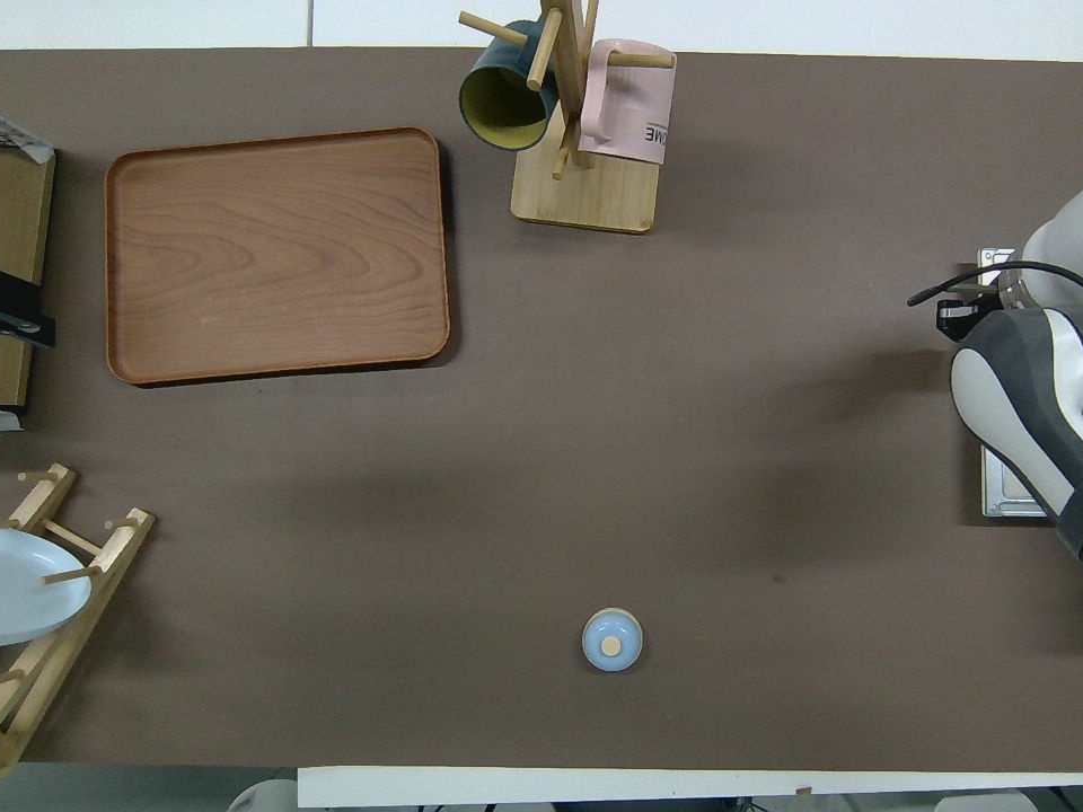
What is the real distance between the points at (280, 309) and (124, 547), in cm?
29.9
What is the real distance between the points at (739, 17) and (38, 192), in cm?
81.7
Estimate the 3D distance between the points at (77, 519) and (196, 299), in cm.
27.1
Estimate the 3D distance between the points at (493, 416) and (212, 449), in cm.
30.9
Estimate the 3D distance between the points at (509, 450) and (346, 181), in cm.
35.8
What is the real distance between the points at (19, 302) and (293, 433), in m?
0.367
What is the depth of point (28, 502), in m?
0.814
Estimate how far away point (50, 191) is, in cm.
87.2
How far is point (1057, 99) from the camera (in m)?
0.885
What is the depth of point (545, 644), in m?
0.831
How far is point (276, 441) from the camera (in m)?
0.841
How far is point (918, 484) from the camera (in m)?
0.847
